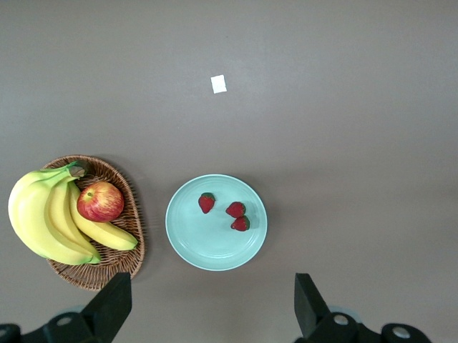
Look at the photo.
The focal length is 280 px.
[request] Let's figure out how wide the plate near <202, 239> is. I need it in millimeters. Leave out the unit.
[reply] 197
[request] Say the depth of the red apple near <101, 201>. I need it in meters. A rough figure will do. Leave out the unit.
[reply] 0.48
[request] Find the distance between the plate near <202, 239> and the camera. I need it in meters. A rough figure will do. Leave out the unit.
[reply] 0.57
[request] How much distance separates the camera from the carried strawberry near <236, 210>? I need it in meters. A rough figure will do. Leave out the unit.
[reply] 0.53
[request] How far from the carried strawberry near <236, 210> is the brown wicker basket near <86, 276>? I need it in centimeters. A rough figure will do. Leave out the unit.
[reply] 35
